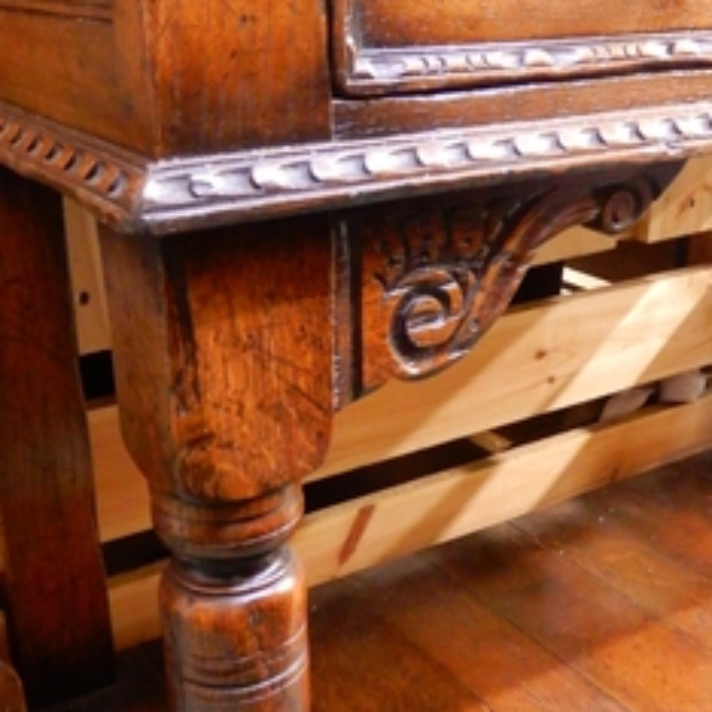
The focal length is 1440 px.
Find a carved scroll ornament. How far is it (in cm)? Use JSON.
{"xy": [467, 266], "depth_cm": 71.6}
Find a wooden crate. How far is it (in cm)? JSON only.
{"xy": [394, 433], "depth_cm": 121.8}
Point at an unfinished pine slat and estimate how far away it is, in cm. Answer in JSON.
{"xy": [387, 418], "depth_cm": 120.6}
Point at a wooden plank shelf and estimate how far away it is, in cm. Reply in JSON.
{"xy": [555, 710], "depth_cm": 106.7}
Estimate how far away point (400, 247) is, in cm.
69.5
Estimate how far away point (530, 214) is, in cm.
72.2
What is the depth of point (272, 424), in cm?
68.2
